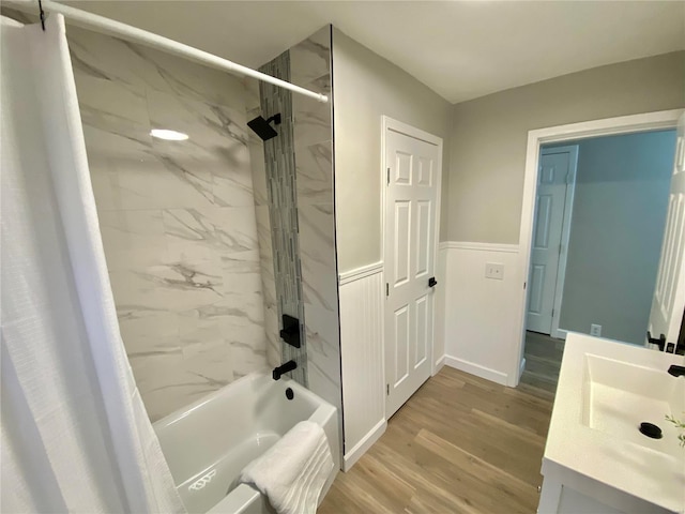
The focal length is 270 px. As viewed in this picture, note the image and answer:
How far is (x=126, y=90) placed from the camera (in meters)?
1.29

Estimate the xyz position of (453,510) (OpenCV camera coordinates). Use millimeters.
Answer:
(555, 1268, 1363)

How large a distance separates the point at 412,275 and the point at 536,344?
2013 mm

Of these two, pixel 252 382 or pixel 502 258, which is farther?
pixel 502 258

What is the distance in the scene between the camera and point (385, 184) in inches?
64.2

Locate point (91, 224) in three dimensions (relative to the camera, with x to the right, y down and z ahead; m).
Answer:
(-0.58, -0.08, 0.63)

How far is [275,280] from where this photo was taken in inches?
70.6

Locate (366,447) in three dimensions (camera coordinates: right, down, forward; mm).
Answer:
(151, 1193, 1709)

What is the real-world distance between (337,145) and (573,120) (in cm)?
164

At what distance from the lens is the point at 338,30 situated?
1.27 m

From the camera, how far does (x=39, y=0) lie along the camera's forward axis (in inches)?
22.5

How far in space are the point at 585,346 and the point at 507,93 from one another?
1764 mm

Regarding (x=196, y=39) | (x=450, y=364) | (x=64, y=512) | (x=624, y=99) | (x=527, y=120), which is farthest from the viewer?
(x=450, y=364)

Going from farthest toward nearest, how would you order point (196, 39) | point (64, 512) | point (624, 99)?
point (624, 99)
point (196, 39)
point (64, 512)

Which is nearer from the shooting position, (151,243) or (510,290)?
(151,243)

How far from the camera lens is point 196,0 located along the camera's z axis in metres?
1.08

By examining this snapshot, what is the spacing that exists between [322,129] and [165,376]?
156 centimetres

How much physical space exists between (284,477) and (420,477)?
35.1 inches

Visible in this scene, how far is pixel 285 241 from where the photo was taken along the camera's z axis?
5.44 feet

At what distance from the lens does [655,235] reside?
8.00ft

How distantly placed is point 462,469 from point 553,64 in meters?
2.46

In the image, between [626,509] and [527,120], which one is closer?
[626,509]

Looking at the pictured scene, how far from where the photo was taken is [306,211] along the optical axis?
1479 millimetres
